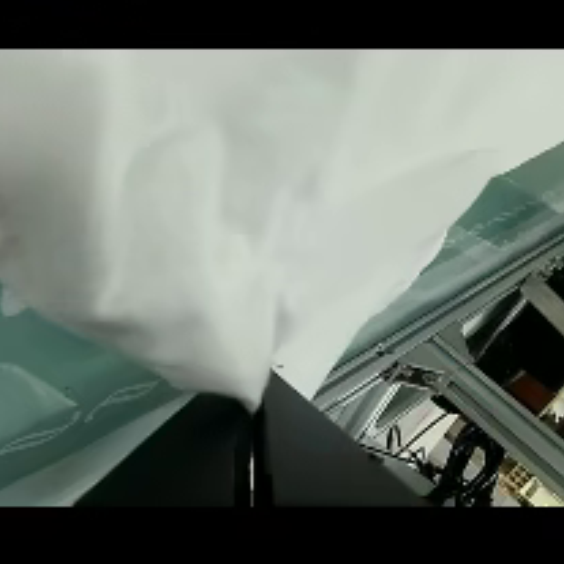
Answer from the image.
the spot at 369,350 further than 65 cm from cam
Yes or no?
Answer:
no
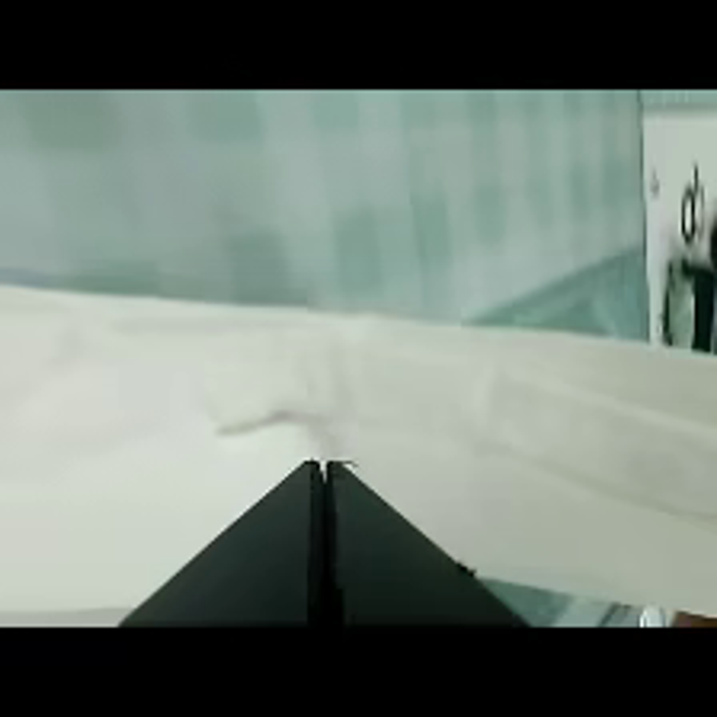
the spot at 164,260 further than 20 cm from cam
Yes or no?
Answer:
yes
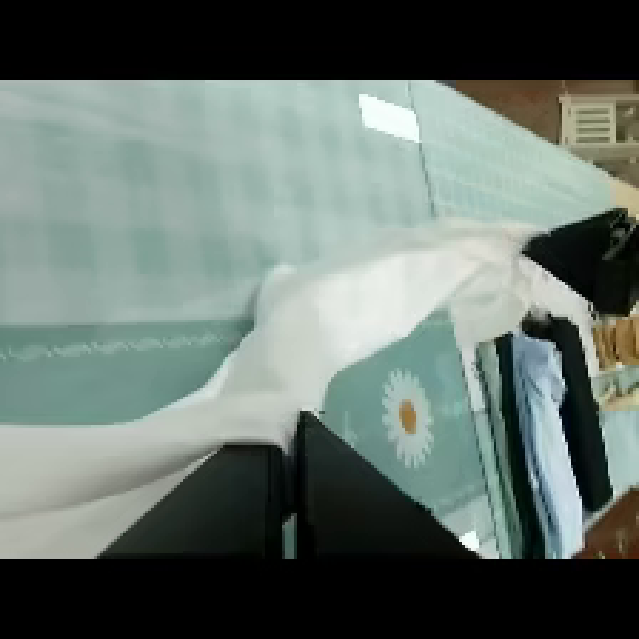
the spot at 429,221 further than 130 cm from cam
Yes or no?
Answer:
no
